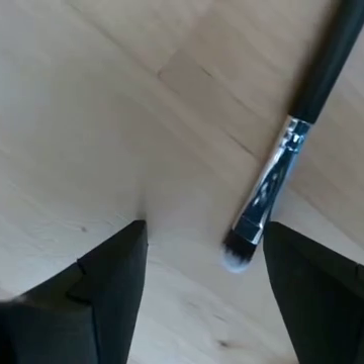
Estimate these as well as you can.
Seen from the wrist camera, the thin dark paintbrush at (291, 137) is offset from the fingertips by 2.3 cm to the right.
